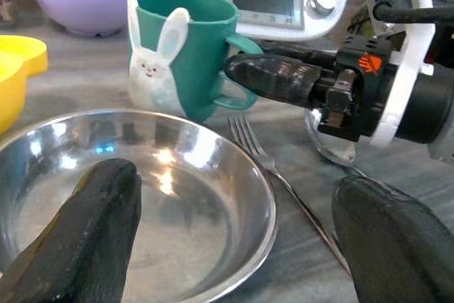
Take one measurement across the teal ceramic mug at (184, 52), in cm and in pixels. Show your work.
True span ~ 9.2 cm
Edge pixels: (131, 54), (261, 51)
Apparent span = sqrt((261 - 131)**2 + (54 - 51)**2) = 130 px
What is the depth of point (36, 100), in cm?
30.2
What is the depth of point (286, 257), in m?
0.212
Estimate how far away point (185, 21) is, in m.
0.229
